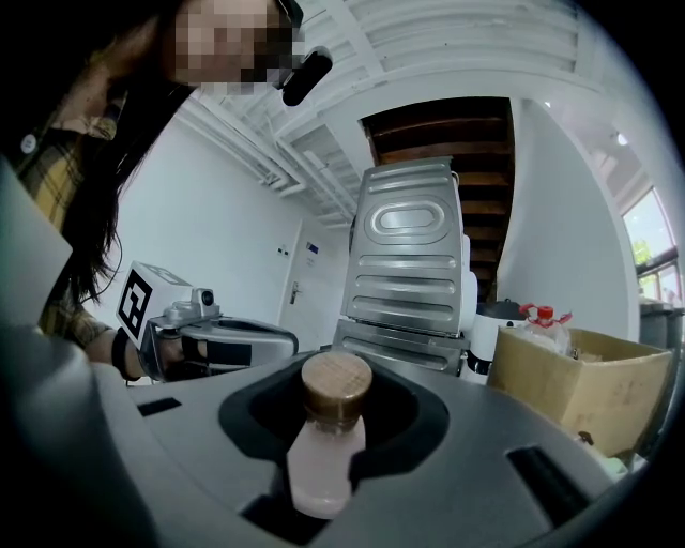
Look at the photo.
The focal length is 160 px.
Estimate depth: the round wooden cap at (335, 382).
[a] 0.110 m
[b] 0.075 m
b
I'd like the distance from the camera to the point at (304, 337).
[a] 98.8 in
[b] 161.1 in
a
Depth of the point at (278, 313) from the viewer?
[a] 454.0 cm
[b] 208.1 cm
b
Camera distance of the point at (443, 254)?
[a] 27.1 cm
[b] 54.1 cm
b
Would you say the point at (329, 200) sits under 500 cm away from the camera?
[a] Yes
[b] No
a
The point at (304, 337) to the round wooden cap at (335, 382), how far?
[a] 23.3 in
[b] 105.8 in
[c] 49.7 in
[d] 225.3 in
b
